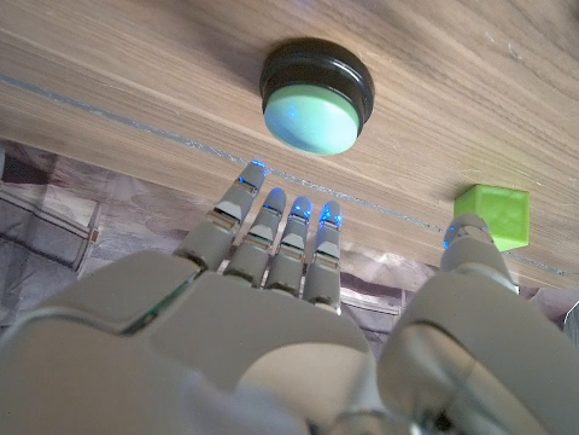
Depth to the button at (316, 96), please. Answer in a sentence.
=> Measured from the camera, the button at (316, 96) is 16.9 cm away.
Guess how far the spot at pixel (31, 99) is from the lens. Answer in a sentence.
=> From the viewpoint of this photo, the spot at pixel (31, 99) is 33.2 cm away.
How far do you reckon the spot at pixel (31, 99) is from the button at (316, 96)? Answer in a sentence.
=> Between the spot at pixel (31, 99) and the button at (316, 96), the distance is 35.7 cm.
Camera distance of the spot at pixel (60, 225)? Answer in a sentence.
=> The distance between the lens and the spot at pixel (60, 225) is 51.2 cm.
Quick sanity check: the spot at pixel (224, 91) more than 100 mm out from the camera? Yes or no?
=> yes
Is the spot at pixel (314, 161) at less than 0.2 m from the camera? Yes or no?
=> no
